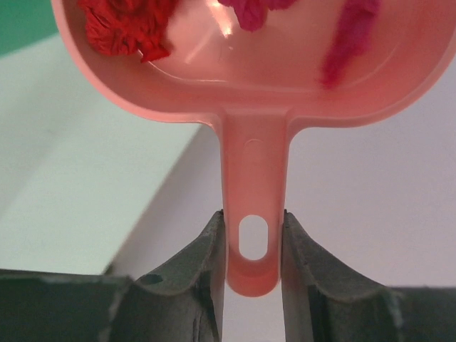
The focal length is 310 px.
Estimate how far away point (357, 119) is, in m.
0.120
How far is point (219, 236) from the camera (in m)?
0.102
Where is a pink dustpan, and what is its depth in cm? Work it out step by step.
Pixel: (234, 82)
Opposite edges: (262, 28), (262, 293)
Size in pixels = 293 - 28 = 265 px
Actual size ≈ 12.2 cm
Distance = focal length * actual size / size in pixels = 310 * 12.2 / 265 = 14.3 cm
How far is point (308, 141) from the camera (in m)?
0.496
